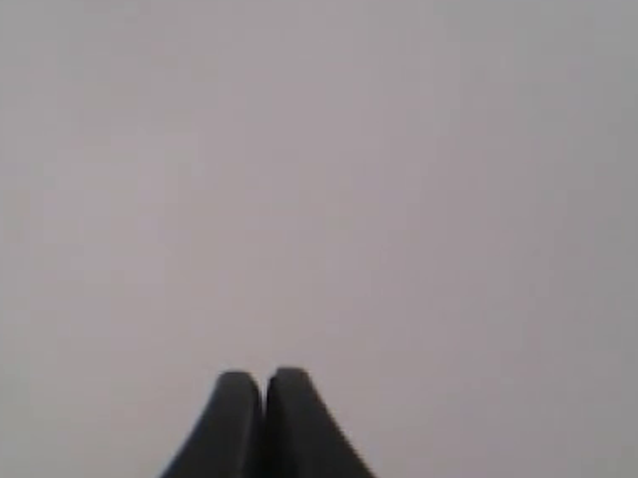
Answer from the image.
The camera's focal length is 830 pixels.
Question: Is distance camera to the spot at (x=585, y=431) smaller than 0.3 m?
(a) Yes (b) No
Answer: b

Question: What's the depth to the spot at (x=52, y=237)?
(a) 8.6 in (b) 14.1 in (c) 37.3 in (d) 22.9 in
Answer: d

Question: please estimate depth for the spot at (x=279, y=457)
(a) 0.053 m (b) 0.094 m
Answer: b

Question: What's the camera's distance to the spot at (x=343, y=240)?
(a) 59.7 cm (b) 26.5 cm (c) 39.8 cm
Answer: a

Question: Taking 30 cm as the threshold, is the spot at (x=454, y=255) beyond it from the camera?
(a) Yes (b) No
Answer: a

